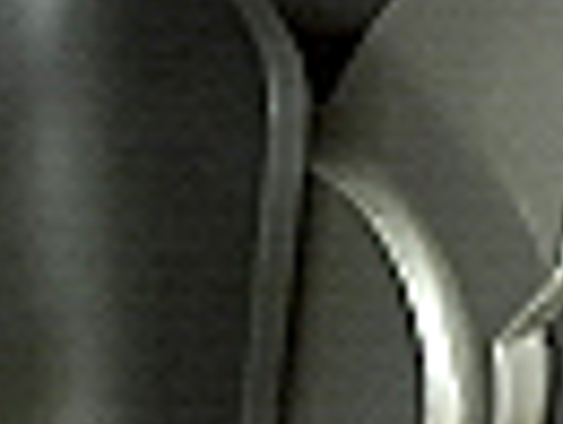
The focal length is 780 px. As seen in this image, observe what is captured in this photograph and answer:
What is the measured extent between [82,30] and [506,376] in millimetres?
124

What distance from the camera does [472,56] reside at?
169 mm

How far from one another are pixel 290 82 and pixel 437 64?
0.109 feet

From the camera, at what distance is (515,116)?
0.531 ft

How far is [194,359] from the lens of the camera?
20.2 cm

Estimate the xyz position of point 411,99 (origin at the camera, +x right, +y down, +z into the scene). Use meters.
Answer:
(0.030, -0.026, 0.178)

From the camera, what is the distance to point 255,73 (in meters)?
0.182

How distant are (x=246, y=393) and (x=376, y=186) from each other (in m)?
0.063

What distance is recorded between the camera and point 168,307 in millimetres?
201

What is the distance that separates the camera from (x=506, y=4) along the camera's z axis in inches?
6.45

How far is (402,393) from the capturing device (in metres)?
0.175

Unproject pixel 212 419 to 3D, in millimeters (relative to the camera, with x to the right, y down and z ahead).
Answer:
(-17, 54, 204)

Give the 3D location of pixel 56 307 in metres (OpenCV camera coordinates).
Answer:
(-0.053, 0.024, 0.202)

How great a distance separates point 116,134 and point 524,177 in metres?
0.096

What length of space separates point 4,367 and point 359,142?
3.90 inches

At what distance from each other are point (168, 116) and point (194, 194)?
0.019 m

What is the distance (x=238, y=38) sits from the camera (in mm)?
183

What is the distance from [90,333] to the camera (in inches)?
8.07
